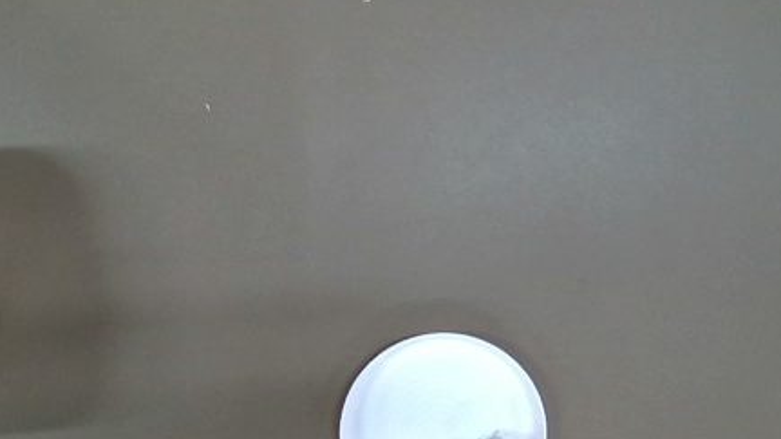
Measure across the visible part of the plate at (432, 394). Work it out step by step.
True span ≈ 18.3 cm
Opposite edges: (340, 433), (545, 433)
Span in pixels = 545 − 340 = 205 px
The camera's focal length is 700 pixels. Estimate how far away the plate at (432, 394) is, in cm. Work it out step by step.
Depth = focal length × true span / span in pixels = 700 × 18.3 / 205 = 62.5 cm
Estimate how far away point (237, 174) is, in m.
0.620
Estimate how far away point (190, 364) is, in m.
0.635
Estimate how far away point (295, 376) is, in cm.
63.6
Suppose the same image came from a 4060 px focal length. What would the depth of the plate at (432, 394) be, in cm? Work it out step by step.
Depth = focal length × true span / span in pixels = 4060 × 18.3 / 205 = 362.4 cm
